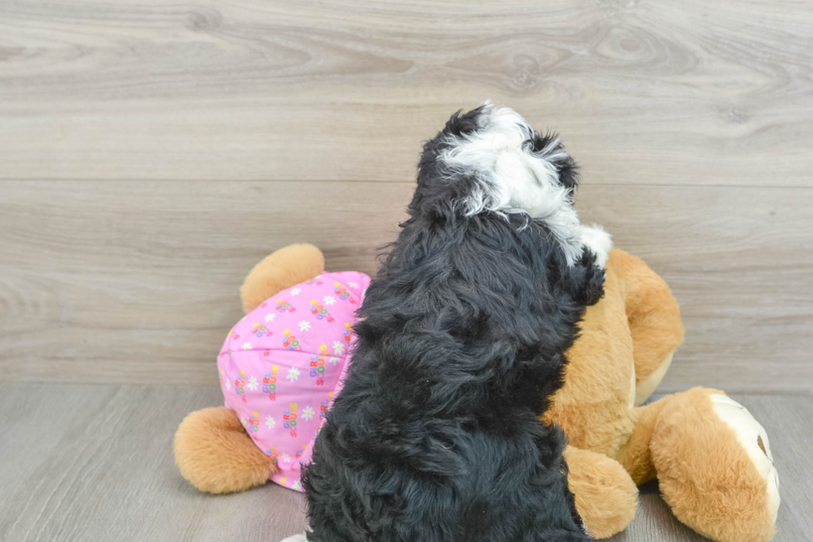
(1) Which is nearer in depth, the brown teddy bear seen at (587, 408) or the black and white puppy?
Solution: The black and white puppy.
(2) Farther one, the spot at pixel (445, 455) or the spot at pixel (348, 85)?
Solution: The spot at pixel (348, 85).
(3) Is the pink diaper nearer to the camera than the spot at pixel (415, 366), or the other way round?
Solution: The spot at pixel (415, 366).
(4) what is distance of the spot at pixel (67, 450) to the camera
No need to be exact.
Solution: Roughly 69 centimeters.
